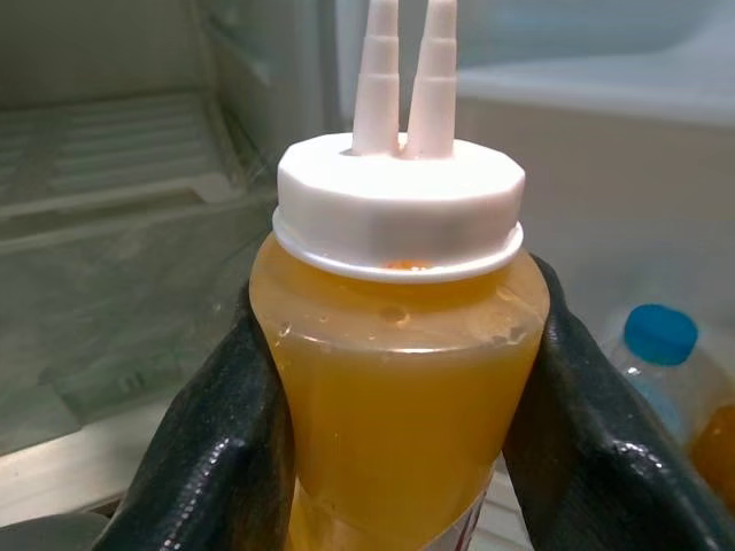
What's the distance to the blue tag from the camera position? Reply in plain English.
No blue tag in view, so I can't say.
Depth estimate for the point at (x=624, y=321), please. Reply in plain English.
The estimated depth of the point at (x=624, y=321) from the camera is 220 millimetres.
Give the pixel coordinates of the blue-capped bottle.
(x=657, y=343)
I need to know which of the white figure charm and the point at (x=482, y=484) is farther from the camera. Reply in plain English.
I don't see the white figure charm anywhere in the frame.
